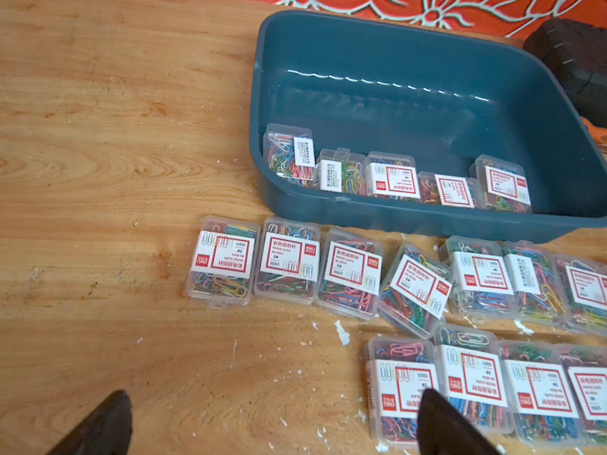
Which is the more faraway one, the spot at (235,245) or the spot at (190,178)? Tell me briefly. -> The spot at (190,178) is the more distant one.
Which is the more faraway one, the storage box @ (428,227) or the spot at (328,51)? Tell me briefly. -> The spot at (328,51) is the more distant one.
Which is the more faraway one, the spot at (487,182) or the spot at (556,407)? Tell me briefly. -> The spot at (487,182) is the more distant one.
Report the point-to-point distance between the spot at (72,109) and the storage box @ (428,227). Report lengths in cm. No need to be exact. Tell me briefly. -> Estimated: 38 cm.
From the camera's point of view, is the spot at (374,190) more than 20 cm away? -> yes
